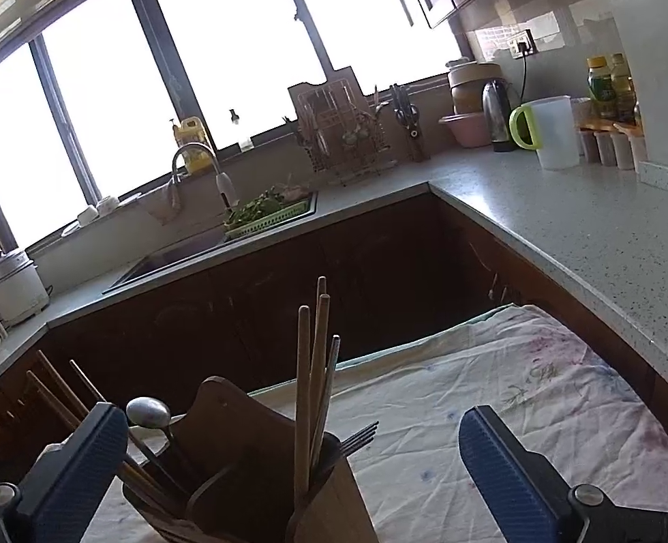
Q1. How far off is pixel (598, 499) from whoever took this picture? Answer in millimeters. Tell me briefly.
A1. Seen from the camera, pixel (598, 499) lies at a depth of 66 mm.

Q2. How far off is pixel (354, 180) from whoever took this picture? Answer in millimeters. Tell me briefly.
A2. Seen from the camera, pixel (354, 180) lies at a depth of 1554 mm.

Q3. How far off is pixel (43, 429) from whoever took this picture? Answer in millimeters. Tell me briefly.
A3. Seen from the camera, pixel (43, 429) lies at a depth of 1092 mm.

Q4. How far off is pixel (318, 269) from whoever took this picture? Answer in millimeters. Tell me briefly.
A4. Seen from the camera, pixel (318, 269) lies at a depth of 1253 mm.

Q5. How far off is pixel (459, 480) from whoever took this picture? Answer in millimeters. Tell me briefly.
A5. Seen from the camera, pixel (459, 480) lies at a depth of 317 mm.

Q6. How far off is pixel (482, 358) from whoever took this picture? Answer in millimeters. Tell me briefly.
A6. Seen from the camera, pixel (482, 358) lies at a depth of 452 mm.

